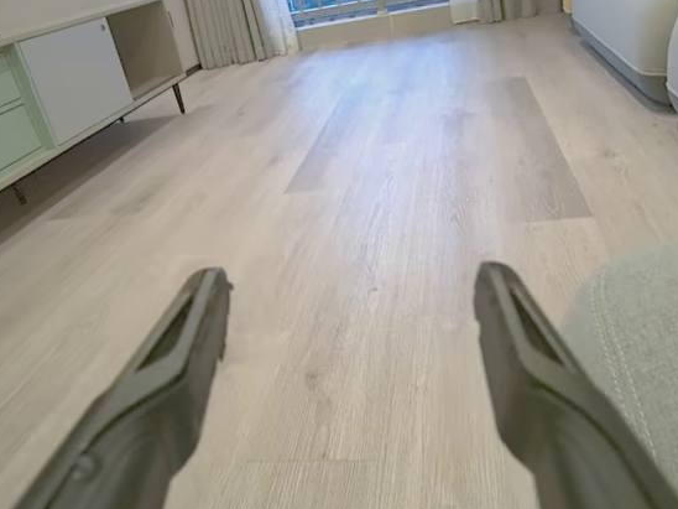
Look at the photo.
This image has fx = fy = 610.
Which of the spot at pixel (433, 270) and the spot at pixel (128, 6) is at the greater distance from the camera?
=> spot at pixel (128, 6)
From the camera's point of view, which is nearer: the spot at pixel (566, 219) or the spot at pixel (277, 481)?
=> spot at pixel (277, 481)
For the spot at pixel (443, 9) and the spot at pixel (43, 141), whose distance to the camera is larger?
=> spot at pixel (443, 9)
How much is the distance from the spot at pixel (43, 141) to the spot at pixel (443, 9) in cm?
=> 238
